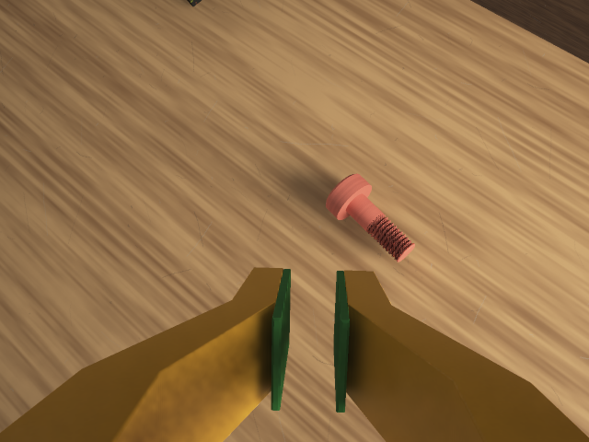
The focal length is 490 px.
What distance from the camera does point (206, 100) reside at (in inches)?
14.68

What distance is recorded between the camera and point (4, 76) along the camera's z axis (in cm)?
41.5

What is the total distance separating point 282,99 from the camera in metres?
0.361

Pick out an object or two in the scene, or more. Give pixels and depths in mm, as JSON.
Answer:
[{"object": "bolt", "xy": [367, 215], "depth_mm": 300}]

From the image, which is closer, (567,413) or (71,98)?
(567,413)

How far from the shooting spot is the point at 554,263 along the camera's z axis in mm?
292

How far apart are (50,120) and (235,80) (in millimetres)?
148

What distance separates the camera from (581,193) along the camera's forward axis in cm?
30.1

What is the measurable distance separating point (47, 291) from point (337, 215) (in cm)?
20.8

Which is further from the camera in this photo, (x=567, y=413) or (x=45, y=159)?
(x=45, y=159)

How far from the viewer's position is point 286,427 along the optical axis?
29.4cm

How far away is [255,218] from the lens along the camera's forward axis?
1.107 feet

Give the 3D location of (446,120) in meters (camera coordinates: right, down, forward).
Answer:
(0.105, -0.070, 0.333)

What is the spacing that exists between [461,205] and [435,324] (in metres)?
0.079

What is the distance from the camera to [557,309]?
284 millimetres

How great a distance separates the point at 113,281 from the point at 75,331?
0.040 metres

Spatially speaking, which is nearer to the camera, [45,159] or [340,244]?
[340,244]

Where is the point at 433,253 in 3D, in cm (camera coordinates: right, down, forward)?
(8.8, 2.1, 30.8)
